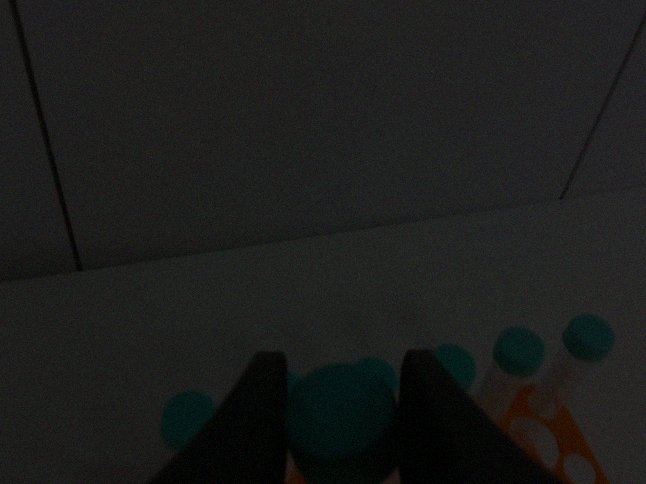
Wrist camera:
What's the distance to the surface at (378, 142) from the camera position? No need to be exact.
roughly 369mm
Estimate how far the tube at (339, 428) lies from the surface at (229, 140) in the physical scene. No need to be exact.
roughly 259mm
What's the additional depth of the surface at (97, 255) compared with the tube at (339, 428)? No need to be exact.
roughly 279mm
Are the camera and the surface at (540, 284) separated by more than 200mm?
yes
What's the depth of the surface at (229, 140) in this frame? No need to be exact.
roughly 339mm
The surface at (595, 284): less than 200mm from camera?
no
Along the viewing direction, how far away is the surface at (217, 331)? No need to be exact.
roughly 354mm
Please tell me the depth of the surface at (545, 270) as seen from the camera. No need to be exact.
roughly 421mm
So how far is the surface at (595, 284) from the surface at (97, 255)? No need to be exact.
roughly 325mm
